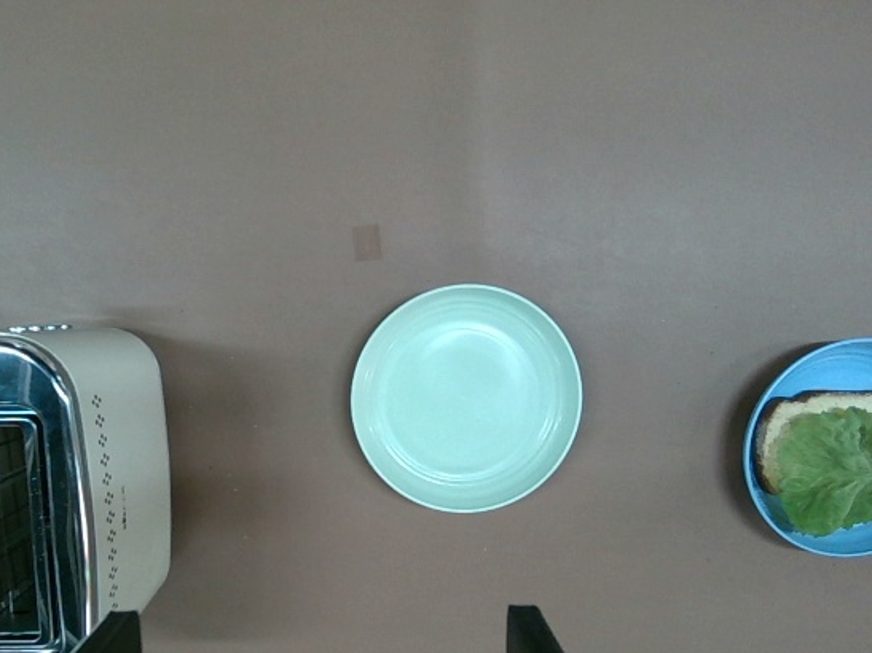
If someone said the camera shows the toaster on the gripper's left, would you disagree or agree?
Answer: Agree
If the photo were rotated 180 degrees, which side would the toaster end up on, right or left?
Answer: Right
